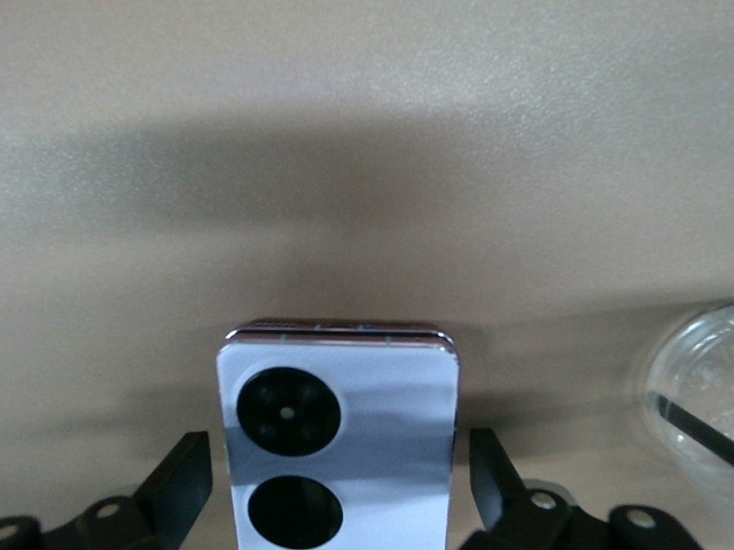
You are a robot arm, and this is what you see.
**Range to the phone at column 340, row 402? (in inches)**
5.5 inches

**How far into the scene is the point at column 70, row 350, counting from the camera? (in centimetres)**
15.6 centimetres

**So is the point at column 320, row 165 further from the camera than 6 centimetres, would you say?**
yes

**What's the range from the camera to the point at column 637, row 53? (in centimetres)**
12.1 centimetres

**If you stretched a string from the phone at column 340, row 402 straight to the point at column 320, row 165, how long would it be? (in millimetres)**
74 millimetres

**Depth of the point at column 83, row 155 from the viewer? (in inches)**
5.4 inches

